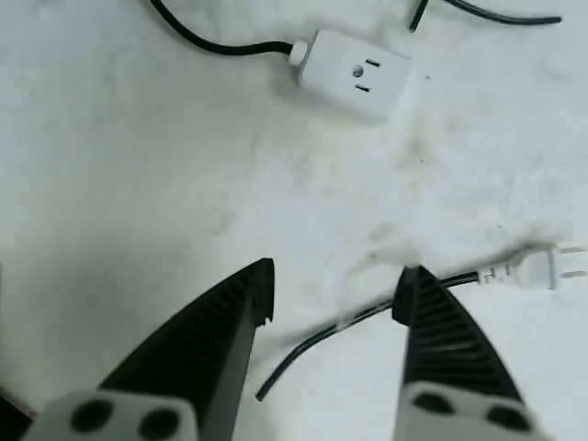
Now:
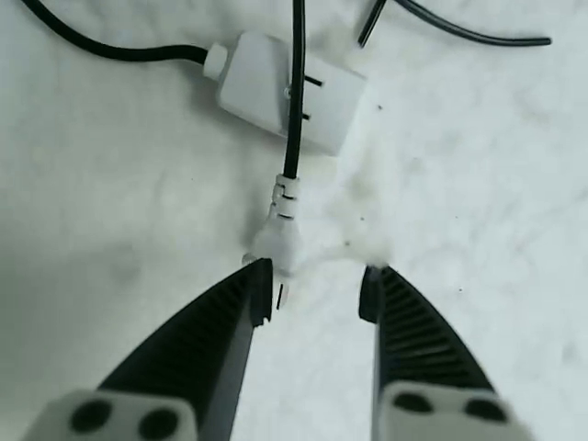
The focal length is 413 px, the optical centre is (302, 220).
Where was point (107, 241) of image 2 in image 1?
[215, 195]
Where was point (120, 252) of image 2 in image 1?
[225, 204]
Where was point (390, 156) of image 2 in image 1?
[436, 118]
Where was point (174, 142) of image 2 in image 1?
[265, 116]
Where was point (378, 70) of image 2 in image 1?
[423, 50]
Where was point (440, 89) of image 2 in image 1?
[474, 62]
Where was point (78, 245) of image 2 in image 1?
[193, 199]
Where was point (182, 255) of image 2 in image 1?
[272, 205]
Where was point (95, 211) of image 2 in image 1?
[206, 172]
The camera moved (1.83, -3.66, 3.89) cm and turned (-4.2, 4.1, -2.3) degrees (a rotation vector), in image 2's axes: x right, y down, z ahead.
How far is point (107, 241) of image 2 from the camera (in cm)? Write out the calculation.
Match in image 1: (215, 195)
Lens distortion: small
Without the rotation = (215, 195) rotated by (4.2, -4.1, 2.3) degrees = (185, 160)
Parallax in y = 160 - 241 = -81 px
Pixels from centre = 160 - 220 = -60 px
Depth = (focal length × move down - pixels from centre × move ahead) / parallax = (413 × (-3.66) - (-60) × 3.89) / (-81) = (-1511.58 - (-233.4)) / (-81) = -1278.18 / (-81) = 15.8 cm
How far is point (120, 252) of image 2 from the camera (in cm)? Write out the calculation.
Match in image 1: (225, 204)
Lens distortion: small
Without the rotation = (225, 204) rotated by (4.2, -4.1, 2.3) degrees = (195, 169)
Parallax in y = 169 - 252 = -83 px
Pixels from centre = 169 - 220 = -51 px
Depth = (focal length × move down - pixels from centre × move ahead) / parallax = (413 × (-3.66) - (-51) × 3.89) / (-83) = (-1511.58 - (-198.39)) / (-83) = -1313.19 / (-83) = 15.8 cm
